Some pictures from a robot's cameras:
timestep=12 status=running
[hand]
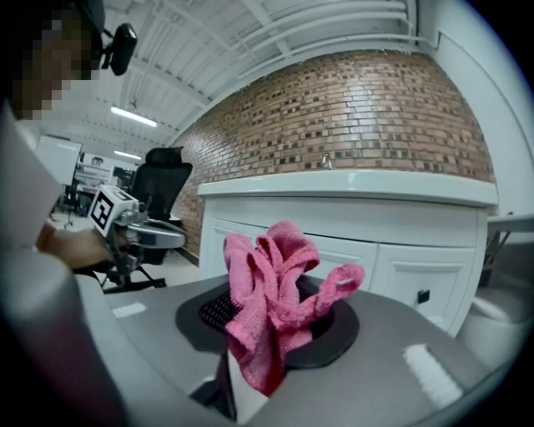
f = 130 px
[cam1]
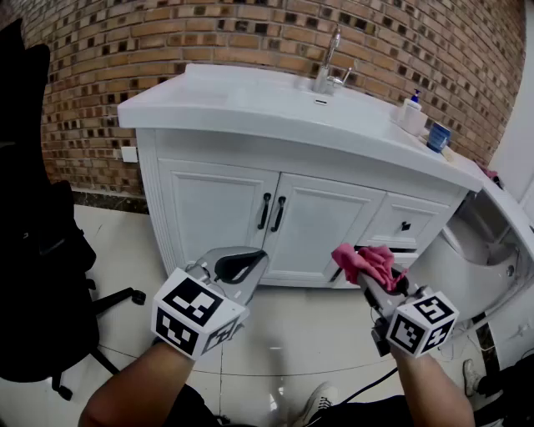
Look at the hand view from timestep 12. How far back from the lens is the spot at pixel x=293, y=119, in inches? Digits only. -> 34.9
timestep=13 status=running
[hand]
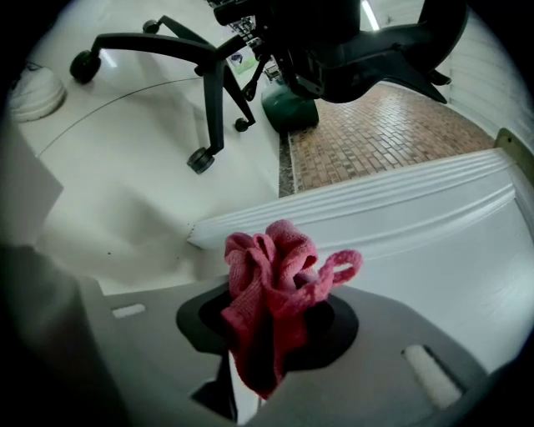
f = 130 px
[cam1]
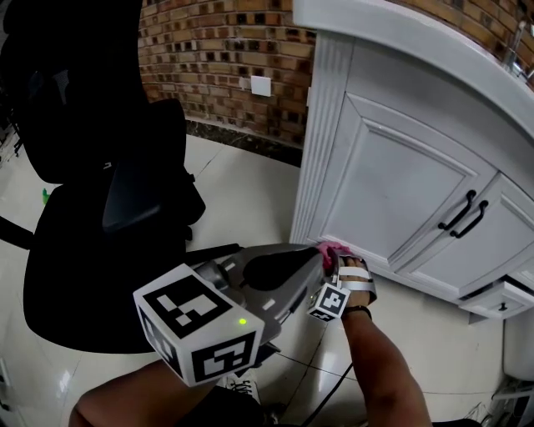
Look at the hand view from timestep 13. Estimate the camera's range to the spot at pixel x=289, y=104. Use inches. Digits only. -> 42.8
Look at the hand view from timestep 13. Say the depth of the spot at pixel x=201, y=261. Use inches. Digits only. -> 10.4
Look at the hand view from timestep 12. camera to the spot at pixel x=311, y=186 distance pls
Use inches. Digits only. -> 10.7
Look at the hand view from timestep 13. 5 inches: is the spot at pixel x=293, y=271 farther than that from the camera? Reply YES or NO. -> NO
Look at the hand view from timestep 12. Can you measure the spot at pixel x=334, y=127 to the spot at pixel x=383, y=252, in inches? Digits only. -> 33.7
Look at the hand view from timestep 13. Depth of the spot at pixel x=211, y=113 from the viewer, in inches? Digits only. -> 9.9
